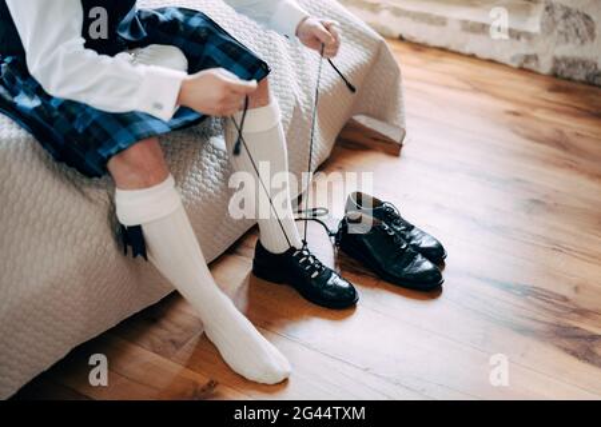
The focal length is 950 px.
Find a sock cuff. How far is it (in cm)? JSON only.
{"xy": [147, 203], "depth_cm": 194.5}
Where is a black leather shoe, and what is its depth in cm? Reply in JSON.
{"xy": [386, 254], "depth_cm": 239.4}
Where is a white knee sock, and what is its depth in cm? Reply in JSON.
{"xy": [198, 280], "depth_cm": 203.6}
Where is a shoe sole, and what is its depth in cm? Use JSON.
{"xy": [307, 298], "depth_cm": 230.8}
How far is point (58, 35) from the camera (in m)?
1.82
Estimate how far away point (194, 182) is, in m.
2.21
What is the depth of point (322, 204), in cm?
269.3
